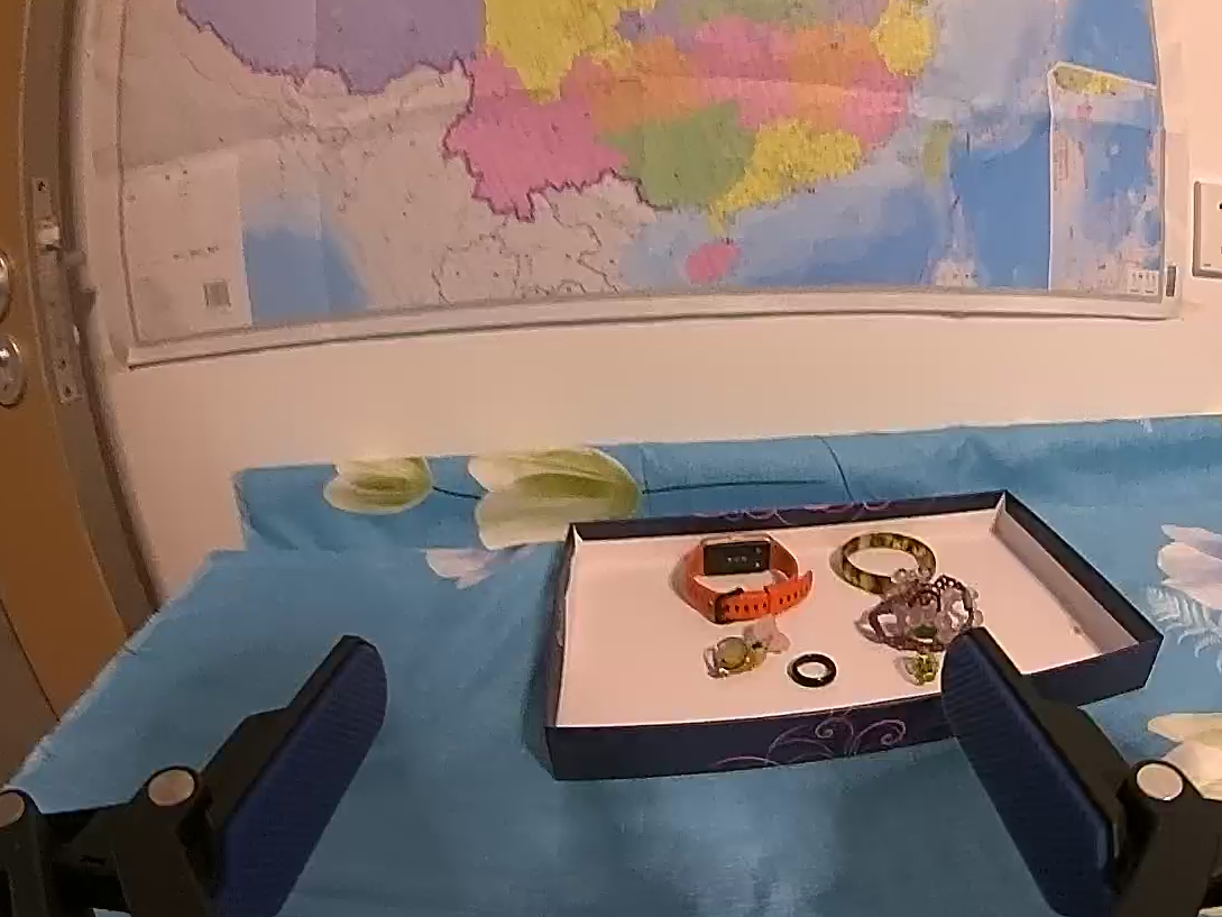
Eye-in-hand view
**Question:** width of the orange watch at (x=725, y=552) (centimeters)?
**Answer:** 7.7 centimeters.

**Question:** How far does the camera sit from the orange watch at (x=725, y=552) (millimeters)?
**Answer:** 405 millimeters.

